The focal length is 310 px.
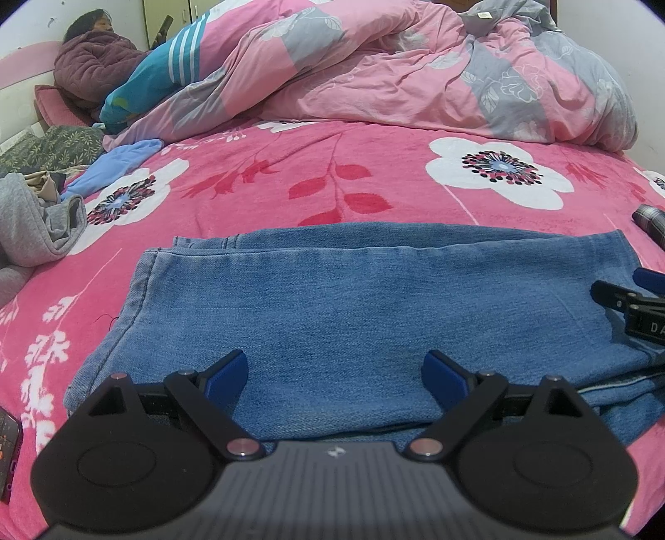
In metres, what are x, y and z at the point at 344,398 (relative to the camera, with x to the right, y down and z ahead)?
(0.005, 0.054, 0.142)

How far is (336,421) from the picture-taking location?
5.06 inches

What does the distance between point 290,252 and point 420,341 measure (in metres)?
0.100

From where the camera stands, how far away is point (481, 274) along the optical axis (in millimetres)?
201

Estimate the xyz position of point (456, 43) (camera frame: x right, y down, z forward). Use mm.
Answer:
(322, -640, 587)

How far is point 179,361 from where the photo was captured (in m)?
0.150

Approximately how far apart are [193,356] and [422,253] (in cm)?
16.1

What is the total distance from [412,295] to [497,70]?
61.9 centimetres

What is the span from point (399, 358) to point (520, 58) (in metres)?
0.711

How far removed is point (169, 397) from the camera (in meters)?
0.082

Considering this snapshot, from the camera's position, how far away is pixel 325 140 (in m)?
0.484

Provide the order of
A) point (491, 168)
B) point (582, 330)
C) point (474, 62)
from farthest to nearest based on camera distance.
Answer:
point (474, 62), point (491, 168), point (582, 330)

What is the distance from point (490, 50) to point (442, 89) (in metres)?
0.267

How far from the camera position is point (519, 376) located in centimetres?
14.2

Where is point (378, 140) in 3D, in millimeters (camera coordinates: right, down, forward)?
(72, -237, 464)

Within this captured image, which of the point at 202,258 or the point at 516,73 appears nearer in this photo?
the point at 202,258

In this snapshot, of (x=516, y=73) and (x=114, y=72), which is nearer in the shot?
(x=516, y=73)

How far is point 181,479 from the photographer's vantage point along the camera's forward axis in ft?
0.153

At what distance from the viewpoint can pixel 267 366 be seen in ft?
0.515

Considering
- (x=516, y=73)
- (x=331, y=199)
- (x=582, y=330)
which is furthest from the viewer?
(x=516, y=73)

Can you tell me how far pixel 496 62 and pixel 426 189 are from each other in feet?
1.537

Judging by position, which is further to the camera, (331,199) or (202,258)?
(331,199)

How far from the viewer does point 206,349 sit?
0.160 meters
